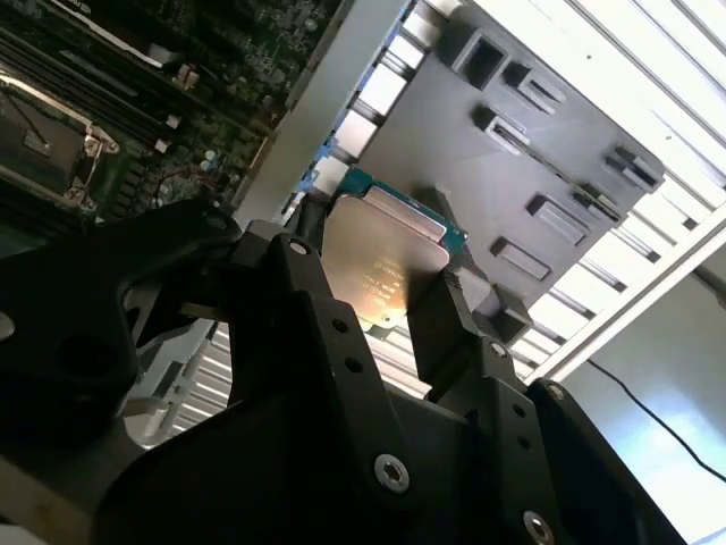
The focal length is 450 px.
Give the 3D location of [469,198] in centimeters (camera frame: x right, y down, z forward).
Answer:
(8.9, -6.2, 37.6)

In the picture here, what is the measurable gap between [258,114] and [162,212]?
0.247 m

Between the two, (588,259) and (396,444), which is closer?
(396,444)

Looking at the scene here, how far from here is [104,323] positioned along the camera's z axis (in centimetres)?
6.7

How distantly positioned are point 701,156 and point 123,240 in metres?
0.442

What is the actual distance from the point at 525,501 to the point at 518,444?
0.013m

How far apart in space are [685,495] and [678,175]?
2.371 m

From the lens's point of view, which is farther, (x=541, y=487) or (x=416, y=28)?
(x=416, y=28)

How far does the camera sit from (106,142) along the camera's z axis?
332 mm

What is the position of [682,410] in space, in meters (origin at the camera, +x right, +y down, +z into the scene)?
(1.275, 0.552, 1.768)

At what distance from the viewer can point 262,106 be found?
1.056 ft

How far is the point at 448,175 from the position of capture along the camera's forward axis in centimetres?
36.6

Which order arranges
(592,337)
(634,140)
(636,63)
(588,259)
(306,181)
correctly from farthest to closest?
(592,337) → (588,259) → (634,140) → (636,63) → (306,181)

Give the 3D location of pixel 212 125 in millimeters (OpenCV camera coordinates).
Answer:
(-110, -107, 328)

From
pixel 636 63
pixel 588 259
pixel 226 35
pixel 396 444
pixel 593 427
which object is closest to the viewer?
pixel 396 444

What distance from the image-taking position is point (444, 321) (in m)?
0.136

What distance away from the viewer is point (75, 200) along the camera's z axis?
354mm

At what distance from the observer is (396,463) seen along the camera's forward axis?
0.064 metres

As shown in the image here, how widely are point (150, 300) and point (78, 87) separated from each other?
0.306m

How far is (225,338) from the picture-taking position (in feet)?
1.489

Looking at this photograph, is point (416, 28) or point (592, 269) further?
point (592, 269)

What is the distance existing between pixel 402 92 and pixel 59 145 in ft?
0.852

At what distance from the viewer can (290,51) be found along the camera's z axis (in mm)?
304
